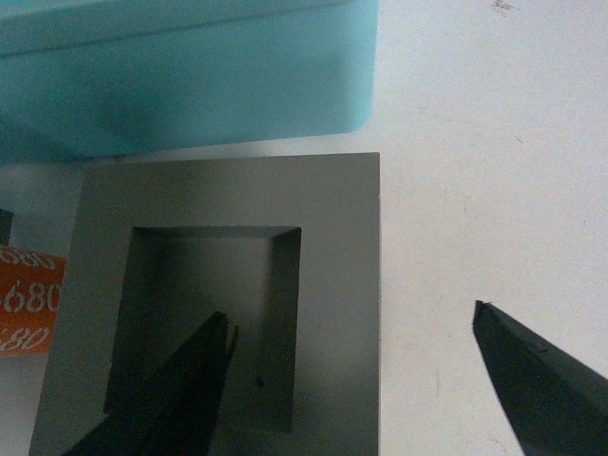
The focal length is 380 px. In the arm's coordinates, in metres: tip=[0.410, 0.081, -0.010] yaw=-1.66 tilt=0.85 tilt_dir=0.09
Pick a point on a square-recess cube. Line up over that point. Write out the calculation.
Square-recess cube: pixel (342, 237)
Going straight down, the gripper lands at: (334, 317)
Offset right in the picture ≈ 0.003 m
Offset up in the picture ≈ 0.020 m
Picture right, in the arm's axes = (cos(yaw), sin(yaw)) = (cos(-1.66), sin(-1.66)) = (-0.089, -0.996)
Picture up, in the arm's axes = (-sin(yaw), cos(yaw)) = (0.996, -0.089)
Move = offset right × picture right + offset up × picture up = 0.003 × (-0.089, -0.996) + 0.020 × (0.996, -0.089) = (0.020, -0.005) m
Goal = tip + move = (0.410, 0.081) + (0.020, -0.005) = (0.430, 0.076) m
Length of the move = √(0.020² + (-0.005)²) = 0.021 m
Lined up to begin with (within 0.02 m)? 0.021 ≥ 0.02, so no
